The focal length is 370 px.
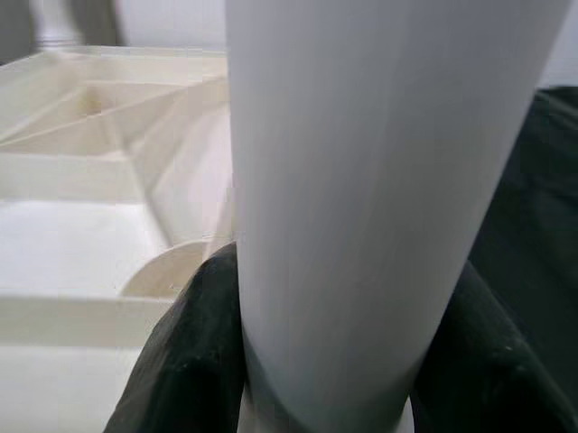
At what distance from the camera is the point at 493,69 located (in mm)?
43

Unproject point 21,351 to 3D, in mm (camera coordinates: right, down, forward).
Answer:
(-103, 54, 139)

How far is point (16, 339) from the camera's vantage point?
0.473 ft

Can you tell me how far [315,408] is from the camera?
60mm

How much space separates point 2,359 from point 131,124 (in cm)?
22.5

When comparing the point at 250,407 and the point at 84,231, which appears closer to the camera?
the point at 250,407

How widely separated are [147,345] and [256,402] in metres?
0.022

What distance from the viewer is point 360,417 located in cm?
6.0

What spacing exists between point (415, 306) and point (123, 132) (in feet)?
1.020

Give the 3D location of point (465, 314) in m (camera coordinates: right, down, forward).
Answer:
(0.029, 0.017, 0.059)

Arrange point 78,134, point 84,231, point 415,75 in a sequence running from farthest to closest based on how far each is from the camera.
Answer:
point 78,134 → point 84,231 → point 415,75

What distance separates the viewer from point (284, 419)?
2.47 inches

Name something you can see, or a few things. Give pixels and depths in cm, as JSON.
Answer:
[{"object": "leg", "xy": [361, 179], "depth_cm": 5.0}]

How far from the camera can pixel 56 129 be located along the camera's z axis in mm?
296

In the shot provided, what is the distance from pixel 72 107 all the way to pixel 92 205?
156 millimetres

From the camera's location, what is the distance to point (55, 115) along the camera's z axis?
324mm

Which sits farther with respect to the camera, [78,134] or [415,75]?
[78,134]

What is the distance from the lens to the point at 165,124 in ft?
1.097
